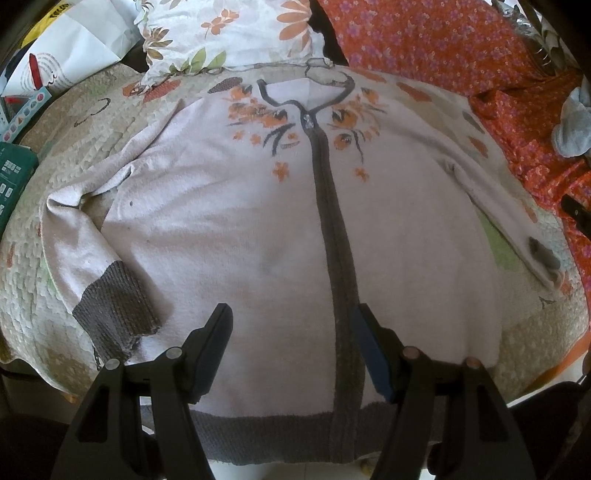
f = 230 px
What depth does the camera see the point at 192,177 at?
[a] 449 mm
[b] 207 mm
[b]
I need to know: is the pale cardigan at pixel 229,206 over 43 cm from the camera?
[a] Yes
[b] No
[b]
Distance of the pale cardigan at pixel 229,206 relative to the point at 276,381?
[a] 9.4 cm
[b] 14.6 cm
[b]
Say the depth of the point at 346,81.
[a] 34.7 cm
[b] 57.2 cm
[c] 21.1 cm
[a]
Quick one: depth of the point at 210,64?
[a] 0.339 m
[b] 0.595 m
[a]
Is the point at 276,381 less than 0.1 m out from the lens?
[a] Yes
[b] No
[b]
